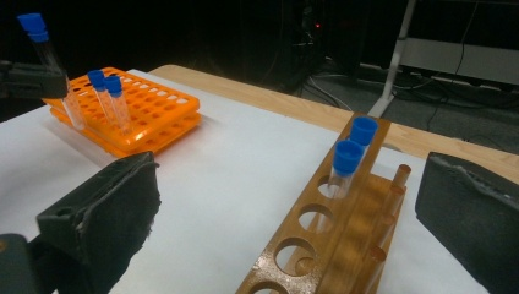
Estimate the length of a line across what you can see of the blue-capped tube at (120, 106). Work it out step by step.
Physical span ≈ 6.7 cm
Edge pixels: (110, 76), (129, 133)
Span in pixels = √((129 − 110)² + (133 − 76)²) = 60 px
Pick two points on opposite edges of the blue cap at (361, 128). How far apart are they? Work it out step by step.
Physical span ≈ 1.5 cm
Edge pixels: (353, 124), (373, 135)
Span in pixels = √((373 − 353)² + (135 − 124)²) = 23 px
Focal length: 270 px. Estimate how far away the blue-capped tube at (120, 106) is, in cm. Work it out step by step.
Depth = focal length × physical span ÷ span in pixels = 270 × 6.7 ÷ 60 = 30.1 cm
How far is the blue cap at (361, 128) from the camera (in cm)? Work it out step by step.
Depth = focal length × physical span ÷ span in pixels = 270 × 1.5 ÷ 23 = 17.6 cm
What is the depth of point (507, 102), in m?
1.54
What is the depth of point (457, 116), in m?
1.48
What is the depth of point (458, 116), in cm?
147.8
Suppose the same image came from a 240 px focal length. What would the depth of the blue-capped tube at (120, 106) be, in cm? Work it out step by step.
Depth = focal length × physical span ÷ span in pixels = 240 × 6.7 ÷ 60 = 26.8 cm
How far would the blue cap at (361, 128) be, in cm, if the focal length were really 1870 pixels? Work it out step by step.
Depth = focal length × physical span ÷ span in pixels = 1870 × 1.5 ÷ 23 = 122.0 cm
